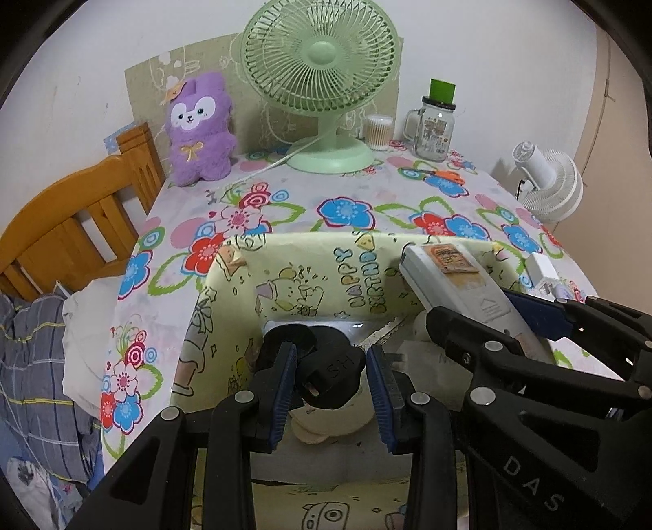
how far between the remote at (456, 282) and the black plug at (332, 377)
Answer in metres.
0.078 metres
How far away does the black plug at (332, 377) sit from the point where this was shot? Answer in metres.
0.112 metres
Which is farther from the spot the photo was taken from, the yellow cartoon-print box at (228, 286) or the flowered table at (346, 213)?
The flowered table
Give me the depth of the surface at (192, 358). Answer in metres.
0.100 metres
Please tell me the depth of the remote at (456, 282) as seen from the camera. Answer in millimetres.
116 millimetres
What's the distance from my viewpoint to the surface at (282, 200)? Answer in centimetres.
34.5 centimetres
